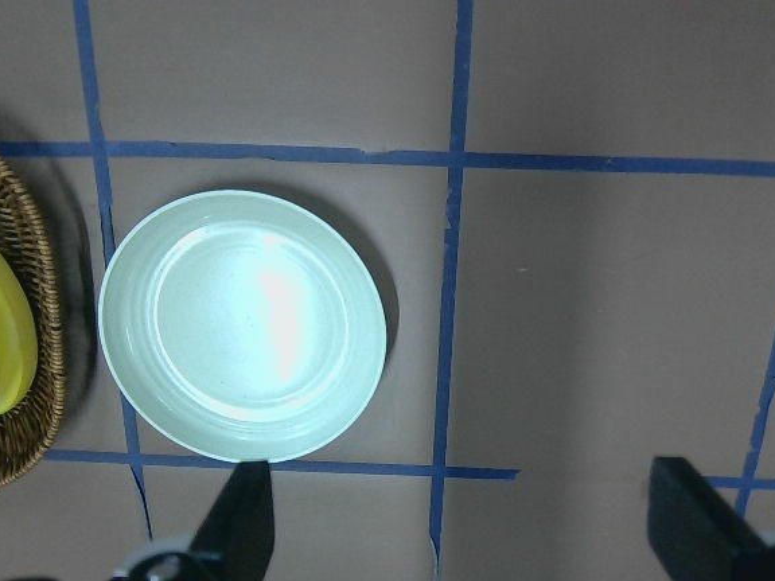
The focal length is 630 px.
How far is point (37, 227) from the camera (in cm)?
39.5
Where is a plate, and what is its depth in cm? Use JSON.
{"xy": [244, 323], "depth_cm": 44.5}
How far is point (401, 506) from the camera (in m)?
0.50
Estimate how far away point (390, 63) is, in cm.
39.5
